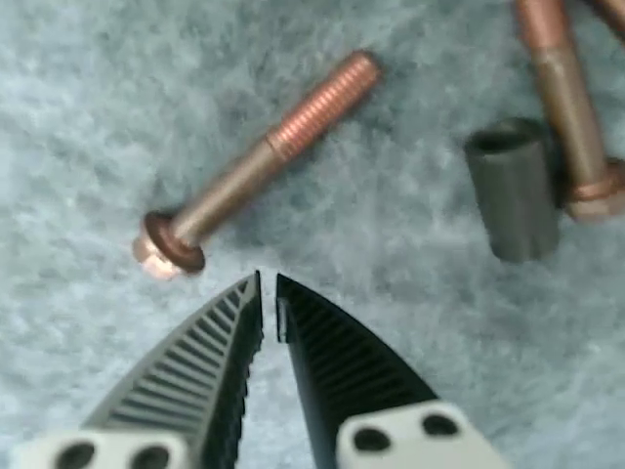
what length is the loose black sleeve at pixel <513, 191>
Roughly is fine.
about 0.04 metres
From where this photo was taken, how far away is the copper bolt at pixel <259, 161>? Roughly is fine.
about 0.11 metres
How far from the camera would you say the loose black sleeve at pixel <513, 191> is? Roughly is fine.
about 0.11 metres
